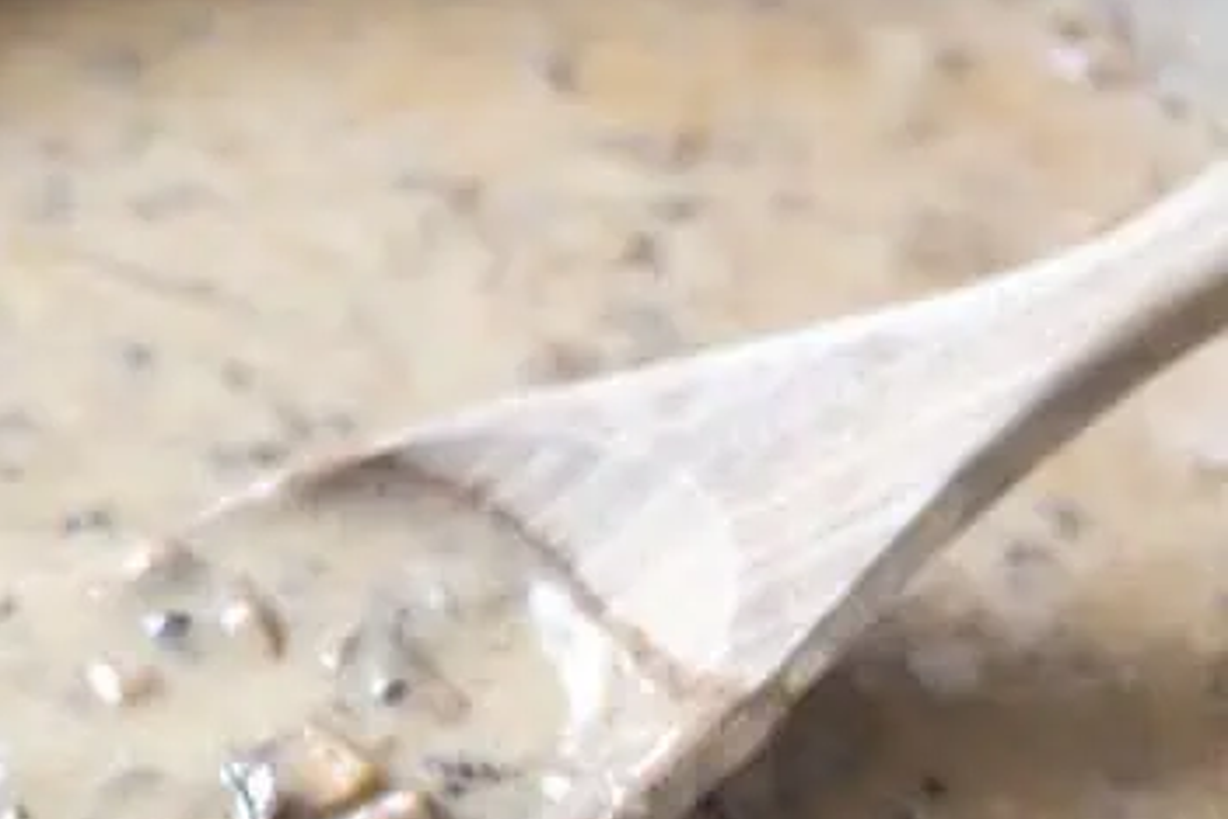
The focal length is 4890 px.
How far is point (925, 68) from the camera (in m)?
0.687
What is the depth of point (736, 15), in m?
0.695
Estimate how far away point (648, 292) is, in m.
0.644
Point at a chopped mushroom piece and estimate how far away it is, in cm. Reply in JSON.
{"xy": [299, 782], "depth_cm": 55.1}
